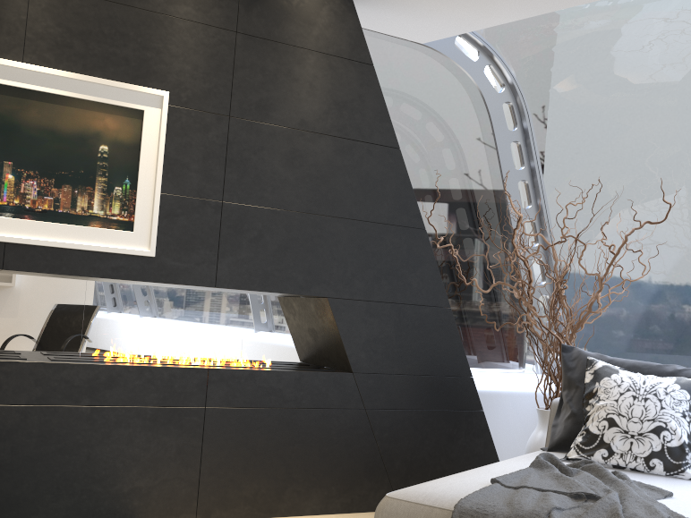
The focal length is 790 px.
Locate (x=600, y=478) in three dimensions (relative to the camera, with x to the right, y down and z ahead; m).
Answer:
(1.01, 0.87, 3.08)

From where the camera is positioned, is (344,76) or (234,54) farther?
(344,76)

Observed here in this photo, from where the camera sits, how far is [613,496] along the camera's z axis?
2645 millimetres

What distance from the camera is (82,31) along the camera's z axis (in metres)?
3.77

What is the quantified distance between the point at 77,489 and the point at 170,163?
1.59 metres

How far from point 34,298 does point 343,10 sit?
2206 millimetres

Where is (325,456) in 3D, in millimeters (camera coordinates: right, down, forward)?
(-107, 1058, 4227)

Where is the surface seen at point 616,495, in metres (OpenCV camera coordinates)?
(0.93, 0.81, 2.67)

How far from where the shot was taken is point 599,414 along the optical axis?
369cm

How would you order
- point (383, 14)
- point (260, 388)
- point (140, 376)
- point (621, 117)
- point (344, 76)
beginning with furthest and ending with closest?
point (621, 117), point (383, 14), point (344, 76), point (260, 388), point (140, 376)

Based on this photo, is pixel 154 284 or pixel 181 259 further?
pixel 154 284

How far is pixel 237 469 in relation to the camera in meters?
4.02

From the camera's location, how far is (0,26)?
142 inches

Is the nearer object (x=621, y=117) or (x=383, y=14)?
(x=383, y=14)

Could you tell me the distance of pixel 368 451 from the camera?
4.34m

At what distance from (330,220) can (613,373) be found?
166 centimetres

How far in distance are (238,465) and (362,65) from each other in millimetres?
2238

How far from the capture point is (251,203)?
13.4ft

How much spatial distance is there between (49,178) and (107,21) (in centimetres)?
80

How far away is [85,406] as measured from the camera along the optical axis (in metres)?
3.71

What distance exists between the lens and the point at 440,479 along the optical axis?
314cm

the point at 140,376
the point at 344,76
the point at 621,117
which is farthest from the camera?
the point at 621,117

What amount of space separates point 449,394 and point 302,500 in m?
1.05
